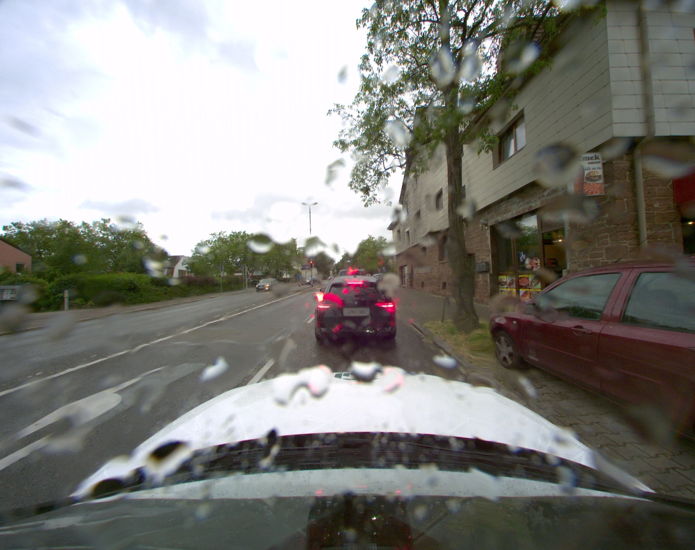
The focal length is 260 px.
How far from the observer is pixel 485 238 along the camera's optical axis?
10.1 metres

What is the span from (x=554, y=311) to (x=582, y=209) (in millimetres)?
4477

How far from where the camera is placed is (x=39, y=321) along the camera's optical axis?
1112cm

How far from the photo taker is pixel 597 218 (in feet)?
18.5

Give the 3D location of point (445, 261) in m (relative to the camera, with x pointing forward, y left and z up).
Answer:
(14.02, -5.02, 0.66)

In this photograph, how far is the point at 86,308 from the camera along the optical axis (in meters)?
15.9

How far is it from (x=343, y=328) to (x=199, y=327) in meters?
5.11

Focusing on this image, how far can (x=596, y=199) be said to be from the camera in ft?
18.4

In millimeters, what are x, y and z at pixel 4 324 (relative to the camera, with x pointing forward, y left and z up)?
(10450, 13964, -2007)

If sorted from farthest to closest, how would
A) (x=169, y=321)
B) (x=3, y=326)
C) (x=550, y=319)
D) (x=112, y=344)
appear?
(x=3, y=326), (x=169, y=321), (x=112, y=344), (x=550, y=319)

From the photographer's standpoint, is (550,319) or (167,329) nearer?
(550,319)

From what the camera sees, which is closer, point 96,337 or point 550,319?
point 550,319

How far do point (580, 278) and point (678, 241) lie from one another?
535 cm

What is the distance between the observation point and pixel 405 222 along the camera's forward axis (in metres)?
21.6

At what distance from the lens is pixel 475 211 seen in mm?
10369

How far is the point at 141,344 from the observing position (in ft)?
19.4

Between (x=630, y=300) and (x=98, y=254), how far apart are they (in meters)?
67.7

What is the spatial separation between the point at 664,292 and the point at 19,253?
186ft

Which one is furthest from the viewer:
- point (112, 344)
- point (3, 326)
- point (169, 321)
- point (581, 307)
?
point (3, 326)

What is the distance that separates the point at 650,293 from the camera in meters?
2.28

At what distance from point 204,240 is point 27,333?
50.4 meters

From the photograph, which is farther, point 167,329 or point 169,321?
point 169,321

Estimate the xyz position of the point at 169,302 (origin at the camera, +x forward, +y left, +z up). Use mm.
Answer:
(18863, 13280, -2072)
